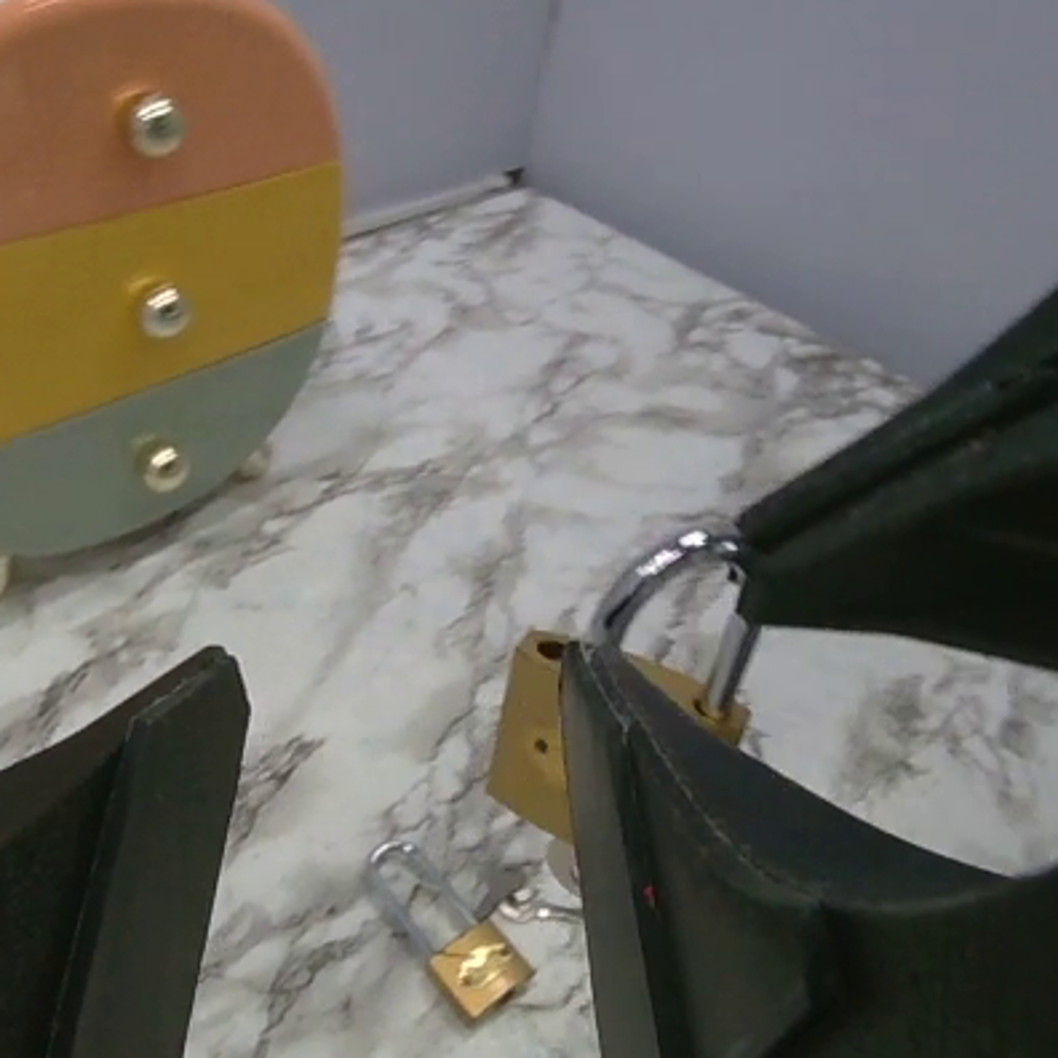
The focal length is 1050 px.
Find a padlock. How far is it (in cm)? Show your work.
Pixel: (479, 971)
Edge pixels: (376, 848), (504, 999)
Apparent size = sqrt((504 - 376)^2 + (999 - 848)^2) = 198 px
True size: about 7.5 cm
Depth = focal length * true size / apparent size = 1050 * 7.5 / 198 = 39.8 cm
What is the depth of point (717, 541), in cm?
17.8
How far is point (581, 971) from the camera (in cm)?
38.1
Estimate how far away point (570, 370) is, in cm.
70.2
